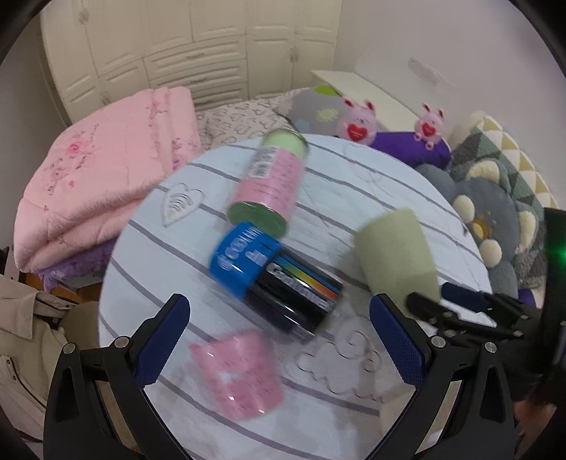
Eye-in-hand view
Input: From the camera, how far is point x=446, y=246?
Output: 0.245 meters.
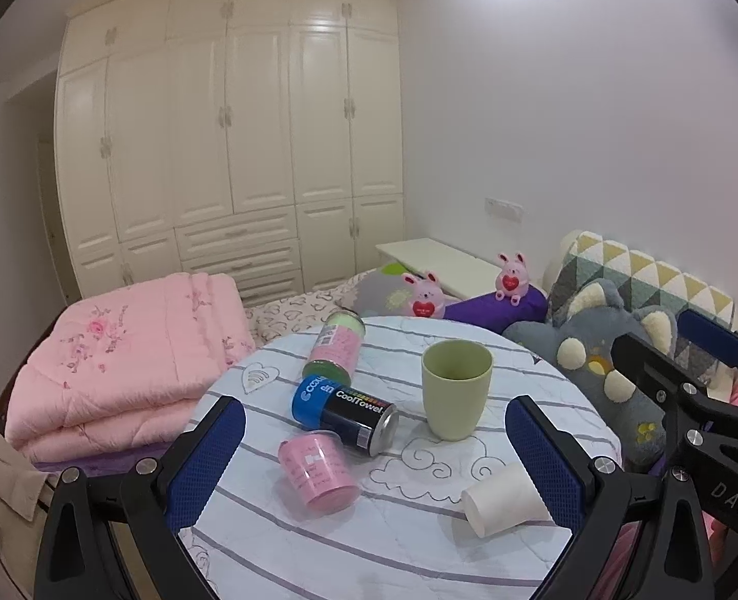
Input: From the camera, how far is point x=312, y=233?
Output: 2.030 meters.
